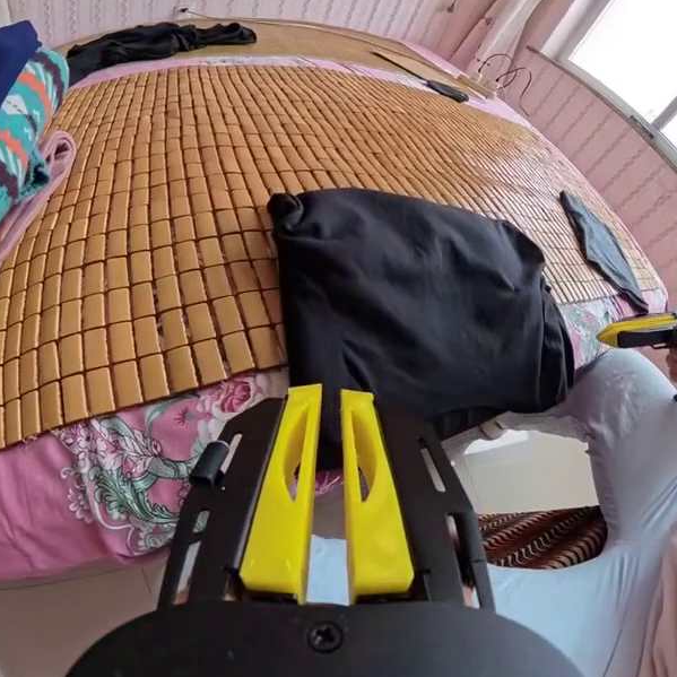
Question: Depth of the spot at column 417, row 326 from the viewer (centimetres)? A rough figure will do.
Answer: About 37 cm

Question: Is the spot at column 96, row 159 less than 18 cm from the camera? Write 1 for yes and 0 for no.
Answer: 0

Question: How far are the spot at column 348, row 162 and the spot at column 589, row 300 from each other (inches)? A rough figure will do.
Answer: About 23 in

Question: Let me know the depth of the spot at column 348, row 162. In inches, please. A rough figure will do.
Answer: About 22 in

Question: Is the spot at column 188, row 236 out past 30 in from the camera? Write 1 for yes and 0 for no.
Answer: 0

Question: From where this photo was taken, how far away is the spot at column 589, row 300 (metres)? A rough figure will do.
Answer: About 0.59 m

